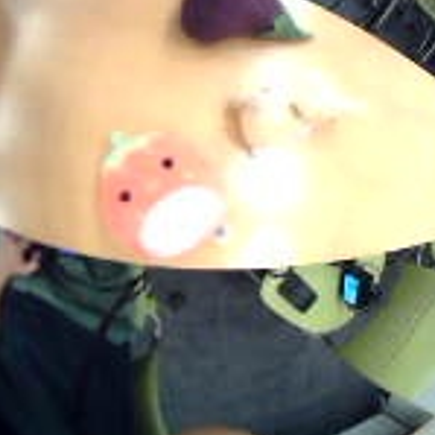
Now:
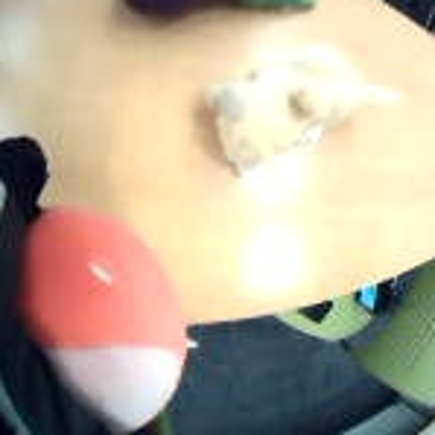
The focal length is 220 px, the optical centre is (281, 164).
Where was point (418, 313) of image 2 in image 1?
[397, 313]
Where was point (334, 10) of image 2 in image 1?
[329, 42]
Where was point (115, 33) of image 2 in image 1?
[168, 49]
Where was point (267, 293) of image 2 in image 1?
[267, 249]
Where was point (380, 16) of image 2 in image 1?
[368, 48]
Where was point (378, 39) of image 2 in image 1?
[362, 64]
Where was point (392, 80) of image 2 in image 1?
[371, 97]
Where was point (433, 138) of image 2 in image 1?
[406, 146]
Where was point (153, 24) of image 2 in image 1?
[196, 45]
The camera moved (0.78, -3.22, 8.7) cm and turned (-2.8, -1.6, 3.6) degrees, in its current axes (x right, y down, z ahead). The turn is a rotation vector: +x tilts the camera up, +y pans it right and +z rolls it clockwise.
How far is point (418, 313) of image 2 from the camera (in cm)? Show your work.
Match in image 1: (397, 313)
Lens distortion: too large to triangulate
Depth ~ 60.7 cm
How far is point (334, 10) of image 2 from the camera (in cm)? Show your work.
Match in image 1: (329, 42)
Lens distortion: too large to triangulate
Depth ~ 26.0 cm
